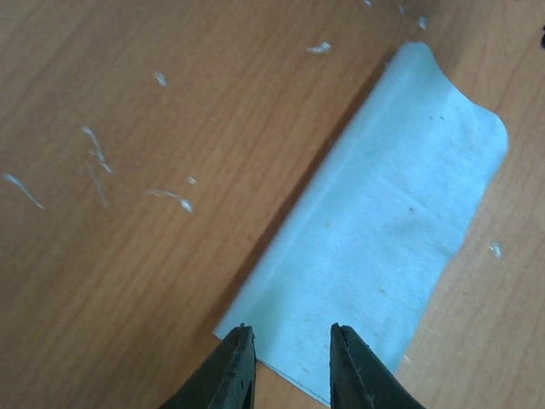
Operator: Robot, how far are your fingertips from the cloth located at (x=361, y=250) in inches?
Robot: 2.3 in
